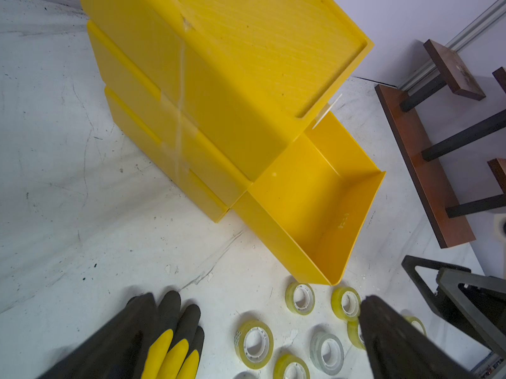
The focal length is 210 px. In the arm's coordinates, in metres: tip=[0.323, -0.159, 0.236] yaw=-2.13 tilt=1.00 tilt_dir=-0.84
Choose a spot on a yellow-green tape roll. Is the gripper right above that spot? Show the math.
Yellow-green tape roll: at (254, 341)
Where the gripper would land: (194, 305)
Error right in the picture ≈ 0.086 m
Error up in the picture ≈ -0.041 m
Picture right, in the arm's axes = (cos(yaw), sin(yaw)) = (cos(-2.13), sin(-2.13)) = (-0.531, -0.848)
Picture up, in the arm's axes = (-sin(yaw), cos(yaw)) = (0.848, -0.531)
Move = error right · picture right + error up · picture up = 0.086 · (-0.531, -0.848) + (-0.041) · (0.848, -0.531) = (-0.080, -0.051) m
Goal = tip + move = (0.323, -0.159) + (-0.080, -0.051) = (0.243, -0.210) m
Distance to move = √((-0.080)² + (-0.051)²) = 0.095 m
Lined up (within 0.02 m)? 0.095 ≥ 0.02, so no
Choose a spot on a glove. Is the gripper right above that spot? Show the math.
Glove: at (175, 350)
Where the gripper would land: (194, 305)
Error right in the picture ≈ -0.016 m
Error up in the picture ≈ -0.041 m
Picture right, in the arm's axes = (cos(yaw), sin(yaw)) = (cos(-2.13), sin(-2.13)) = (-0.531, -0.848)
Picture up, in the arm's axes = (-sin(yaw), cos(yaw)) = (0.848, -0.531)
Move = error right · picture right + error up · picture up = -0.016 · (-0.531, -0.848) + (-0.041) · (0.848, -0.531) = (-0.026, 0.035) m
Goal = tip + move = (0.323, -0.159) + (-0.026, 0.035) = (0.297, -0.124) m
Distance to move = √((-0.026)² + 0.035²) = 0.044 m
Lined up (within 0.02 m)? 0.044 ≥ 0.02, so no
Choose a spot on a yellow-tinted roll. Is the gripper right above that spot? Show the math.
Yellow-tinted roll: at (344, 297)
Where the gripper would land: (194, 305)
Error right in the picture ≈ 0.248 m
Error up in the picture ≈ 0.009 m
Picture right, in the arm's axes = (cos(yaw), sin(yaw)) = (cos(-2.13), sin(-2.13)) = (-0.531, -0.848)
Picture up, in the arm's axes = (-sin(yaw), cos(yaw)) = (0.848, -0.531)
Move = error right · picture right + error up · picture up = 0.248 · (-0.531, -0.848) + 0.009 · (0.848, -0.531) = (-0.124, -0.215) m
Goal = tip + move = (0.323, -0.159) + (-0.124, -0.215) = (0.199, -0.374) m
Distance to move = √((-0.124)² + (-0.215)²) = 0.248 m
Lined up (within 0.02 m)? 0.248 ≥ 0.02, so no
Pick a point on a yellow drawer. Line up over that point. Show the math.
Yellow drawer: at (129, 83)
Where the gripper would land: (194, 305)
Error right in the picture ≈ -0.100 m
Error up in the picture ≈ 0.172 m
Picture right, in the arm's axes = (cos(yaw), sin(yaw)) = (cos(-2.13), sin(-2.13)) = (-0.531, -0.848)
Picture up, in the arm's axes = (-sin(yaw), cos(yaw)) = (0.848, -0.531)
Move = error right · picture right + error up · picture up = -0.100 · (-0.531, -0.848) + 0.172 · (0.848, -0.531) = (0.199, -0.007) m
Goal = tip + move = (0.323, -0.159) + (0.199, -0.007) = (0.522, -0.166) m
Distance to move = √(0.199² + (-0.007)²) = 0.199 m
Lined up before the move (within 0.02 m)? 0.199 ≥ 0.02, so no
